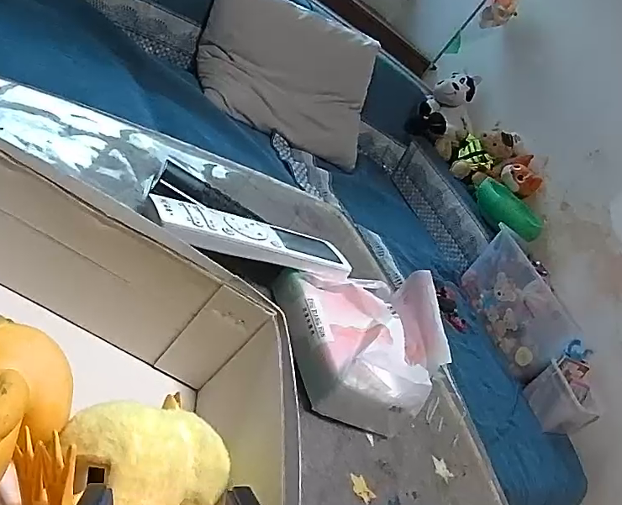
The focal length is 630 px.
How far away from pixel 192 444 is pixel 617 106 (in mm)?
2173

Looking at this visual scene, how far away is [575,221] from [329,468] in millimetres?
1887

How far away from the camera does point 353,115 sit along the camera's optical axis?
78.24 inches

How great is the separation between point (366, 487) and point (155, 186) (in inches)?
9.69

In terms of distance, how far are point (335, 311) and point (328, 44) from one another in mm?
1569

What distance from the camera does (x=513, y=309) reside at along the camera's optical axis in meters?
1.760

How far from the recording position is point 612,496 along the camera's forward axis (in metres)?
1.655

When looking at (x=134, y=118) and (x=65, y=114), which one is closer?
(x=65, y=114)

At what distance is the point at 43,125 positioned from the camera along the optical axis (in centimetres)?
40.2

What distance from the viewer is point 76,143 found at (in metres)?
0.415

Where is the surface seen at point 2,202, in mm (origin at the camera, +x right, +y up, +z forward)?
(-131, 25, 248)

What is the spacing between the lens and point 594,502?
168.6 cm

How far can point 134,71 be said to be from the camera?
1448mm

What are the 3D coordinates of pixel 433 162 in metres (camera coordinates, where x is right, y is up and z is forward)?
(0.446, 0.328, 2.220)

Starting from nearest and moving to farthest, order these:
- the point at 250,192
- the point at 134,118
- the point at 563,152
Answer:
the point at 250,192
the point at 134,118
the point at 563,152

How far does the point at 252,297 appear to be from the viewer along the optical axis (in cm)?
28.8

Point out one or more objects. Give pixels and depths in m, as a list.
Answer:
- box (0, 213): 0.250 m

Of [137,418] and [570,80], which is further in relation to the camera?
[570,80]
